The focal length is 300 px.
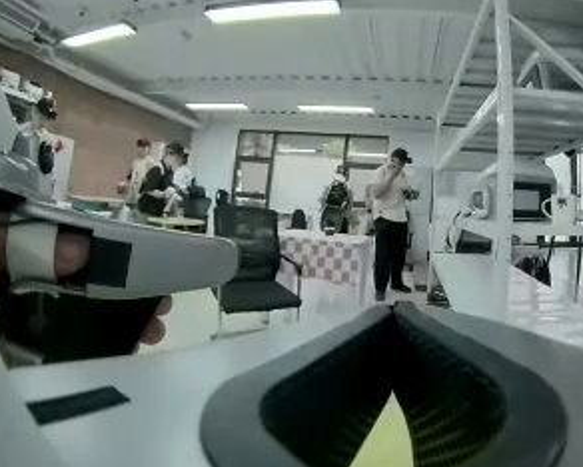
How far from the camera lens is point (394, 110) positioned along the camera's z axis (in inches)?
157.88

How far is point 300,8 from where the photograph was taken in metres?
1.888

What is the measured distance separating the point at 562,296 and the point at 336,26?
3.041 metres

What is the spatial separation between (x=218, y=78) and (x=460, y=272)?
4.483 metres

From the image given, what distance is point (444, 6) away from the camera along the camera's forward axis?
1710 mm

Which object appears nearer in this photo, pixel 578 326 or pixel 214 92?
pixel 578 326

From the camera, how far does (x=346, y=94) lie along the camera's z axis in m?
3.965

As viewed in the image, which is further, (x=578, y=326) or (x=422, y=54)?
(x=422, y=54)

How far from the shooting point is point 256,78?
4.399 metres

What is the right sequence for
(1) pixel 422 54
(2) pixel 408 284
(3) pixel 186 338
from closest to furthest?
(3) pixel 186 338
(1) pixel 422 54
(2) pixel 408 284

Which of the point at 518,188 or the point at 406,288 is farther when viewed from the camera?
the point at 406,288

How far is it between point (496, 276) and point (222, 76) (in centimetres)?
484.8

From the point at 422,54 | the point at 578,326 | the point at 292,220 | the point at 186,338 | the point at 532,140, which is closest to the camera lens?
the point at 578,326

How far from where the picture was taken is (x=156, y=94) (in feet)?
16.925

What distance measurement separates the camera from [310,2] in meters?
1.797

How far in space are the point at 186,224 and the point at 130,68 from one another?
311.5 cm

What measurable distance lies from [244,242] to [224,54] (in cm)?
282.6

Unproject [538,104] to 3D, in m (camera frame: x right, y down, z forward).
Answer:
(0.754, -0.379, 0.667)

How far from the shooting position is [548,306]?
3.478 feet

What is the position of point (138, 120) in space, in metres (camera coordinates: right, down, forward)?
(-2.883, -1.883, 5.358)

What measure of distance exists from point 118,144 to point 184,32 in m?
2.808

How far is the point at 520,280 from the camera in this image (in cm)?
149.8

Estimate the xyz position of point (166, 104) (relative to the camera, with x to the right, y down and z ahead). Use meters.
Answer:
(-2.348, -2.163, 5.247)
